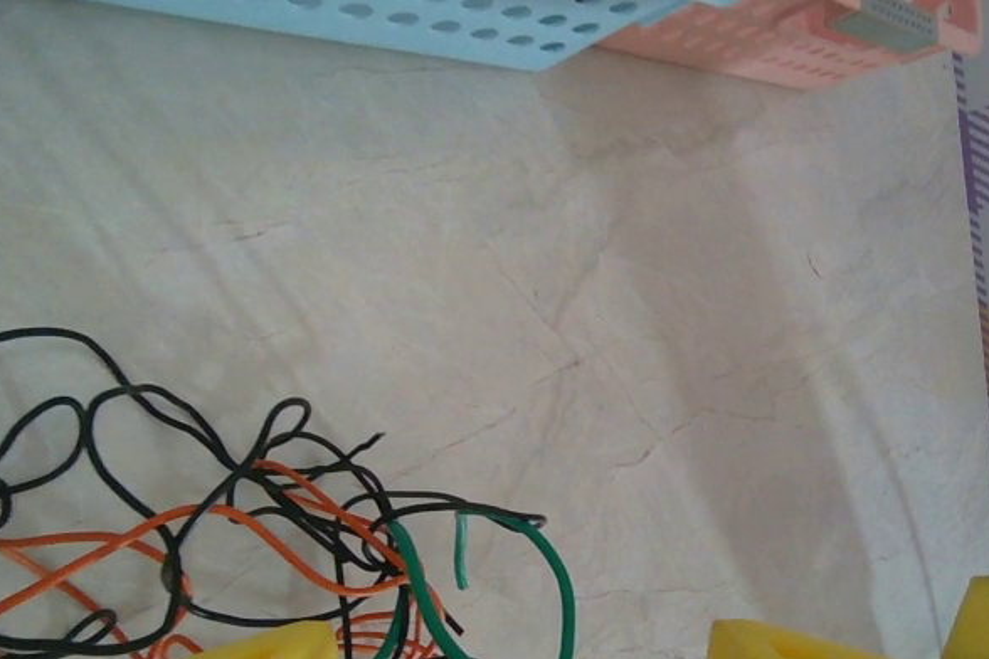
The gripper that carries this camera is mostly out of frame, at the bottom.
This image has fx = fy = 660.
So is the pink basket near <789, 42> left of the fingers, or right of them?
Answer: right
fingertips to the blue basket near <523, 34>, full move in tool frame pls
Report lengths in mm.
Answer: right by 2 mm, then up by 87 mm, then forward by 167 mm
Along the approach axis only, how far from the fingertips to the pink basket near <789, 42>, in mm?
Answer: approximately 257 mm
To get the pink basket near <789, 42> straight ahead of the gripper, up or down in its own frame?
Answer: up
